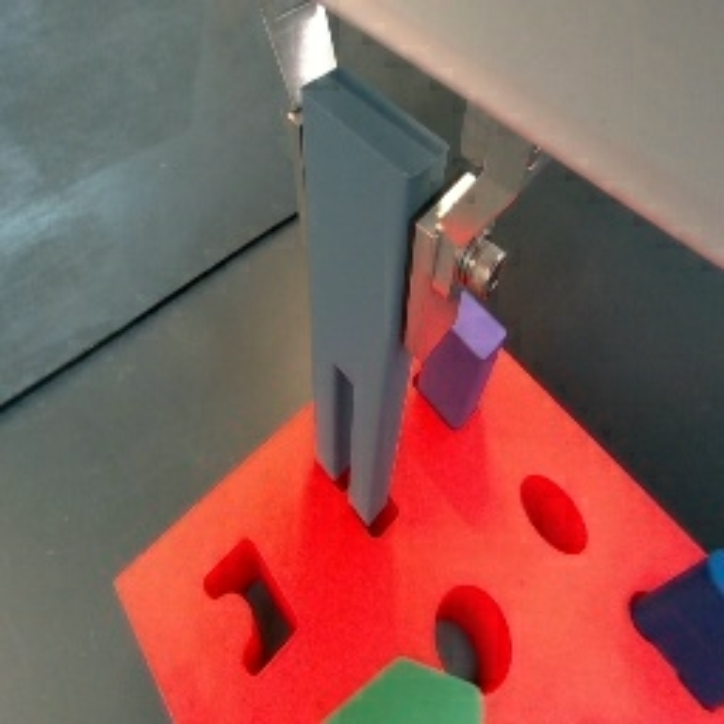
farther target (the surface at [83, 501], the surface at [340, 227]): the surface at [83, 501]
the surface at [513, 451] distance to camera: 0.247 m
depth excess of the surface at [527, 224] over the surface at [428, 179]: 0.190 m
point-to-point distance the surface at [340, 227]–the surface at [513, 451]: 0.165 m
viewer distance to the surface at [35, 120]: 0.296 m
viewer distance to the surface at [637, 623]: 0.206 m
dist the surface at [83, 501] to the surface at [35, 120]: 0.196 m
